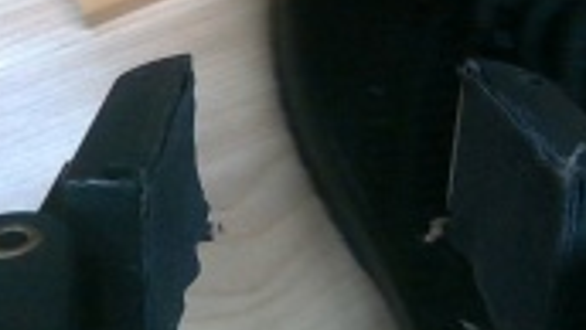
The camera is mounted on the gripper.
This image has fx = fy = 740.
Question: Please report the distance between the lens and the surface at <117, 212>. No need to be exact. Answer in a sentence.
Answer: It's roughly 3 inches from the lens.

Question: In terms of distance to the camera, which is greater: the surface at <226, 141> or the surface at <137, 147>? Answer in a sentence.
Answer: My answer is the surface at <226, 141>.

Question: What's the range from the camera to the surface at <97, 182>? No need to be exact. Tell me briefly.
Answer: Depth: 3 inches.

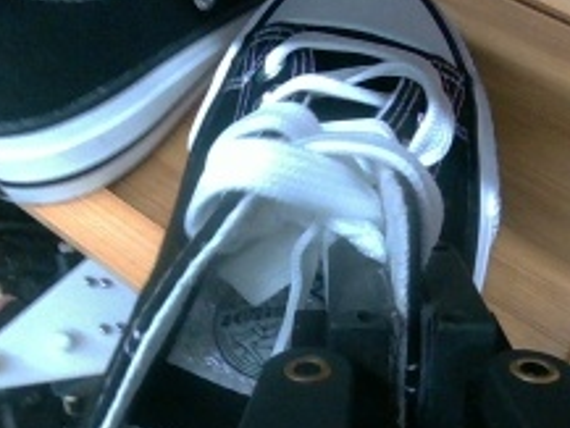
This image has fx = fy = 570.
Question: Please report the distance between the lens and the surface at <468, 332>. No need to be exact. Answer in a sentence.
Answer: It's roughly 3 inches from the lens.

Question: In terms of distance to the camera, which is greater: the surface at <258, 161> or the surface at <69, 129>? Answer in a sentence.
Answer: My answer is the surface at <69, 129>.

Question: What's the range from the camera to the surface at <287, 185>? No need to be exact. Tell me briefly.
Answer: Depth: 4 inches.

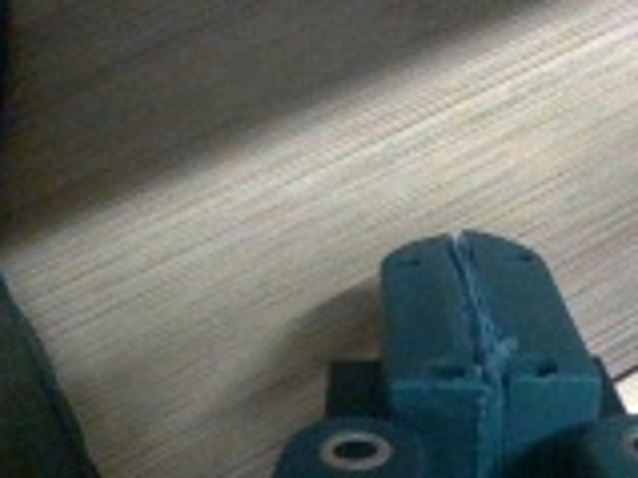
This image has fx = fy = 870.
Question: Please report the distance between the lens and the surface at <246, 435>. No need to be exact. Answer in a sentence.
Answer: It's roughly 4 inches from the lens.

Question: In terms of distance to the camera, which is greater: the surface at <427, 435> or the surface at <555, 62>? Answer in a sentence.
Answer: My answer is the surface at <555, 62>.

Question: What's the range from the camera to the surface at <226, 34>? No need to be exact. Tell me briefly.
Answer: Depth: 6 inches.

